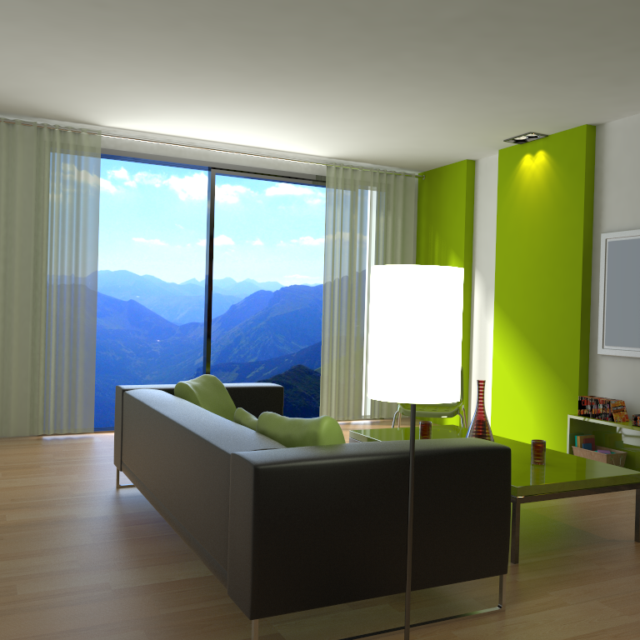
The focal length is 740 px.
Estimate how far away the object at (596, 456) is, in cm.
548.4
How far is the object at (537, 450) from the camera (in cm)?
385.5
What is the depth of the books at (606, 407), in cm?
546.6
